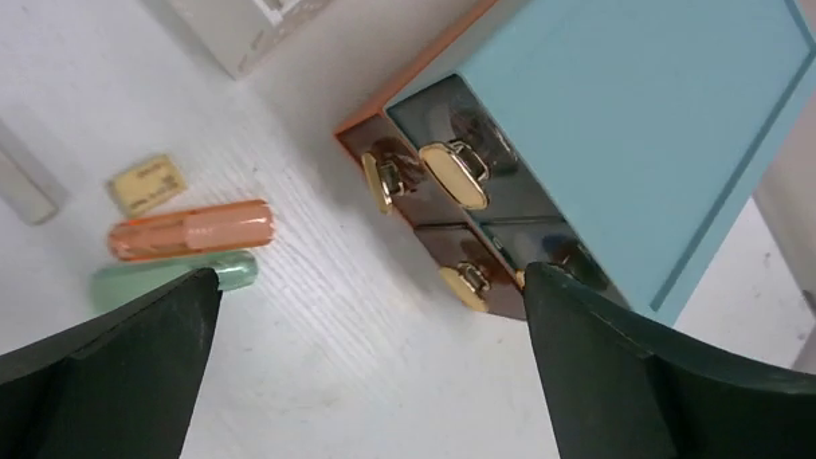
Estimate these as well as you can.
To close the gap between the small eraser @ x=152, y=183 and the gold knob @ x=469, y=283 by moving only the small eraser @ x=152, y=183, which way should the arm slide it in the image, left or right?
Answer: right
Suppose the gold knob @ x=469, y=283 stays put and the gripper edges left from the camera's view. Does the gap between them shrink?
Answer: no
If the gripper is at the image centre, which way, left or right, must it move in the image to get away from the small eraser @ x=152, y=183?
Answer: right
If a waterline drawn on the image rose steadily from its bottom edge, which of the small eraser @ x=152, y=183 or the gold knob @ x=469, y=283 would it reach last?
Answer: the small eraser
